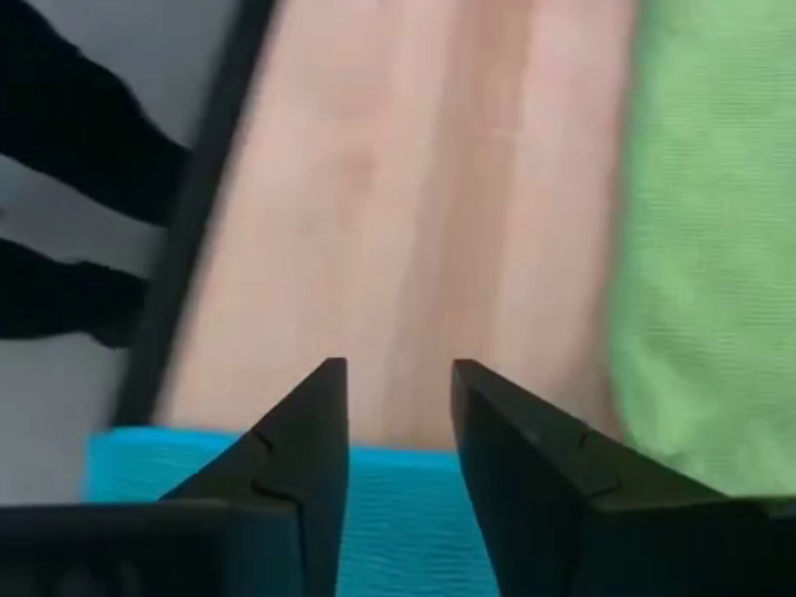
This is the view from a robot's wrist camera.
Q: what move, relative to the hand itself, reaches the green cloth at [760, 296]
A: 9 cm to the right, 0 cm up, 4 cm forward
B: 9 cm to the left, 0 cm up, 4 cm forward
A: A
Q: What is the up/down distance the TCP must travel in the tool frame to align with the teal towel at [409, 546]?
A: 6 cm up
B: 6 cm down
A: B
Q: From this vantage point, how far off is the teal towel at [409, 546]?
A: 14 cm
B: 9 cm
C: 21 cm
A: A
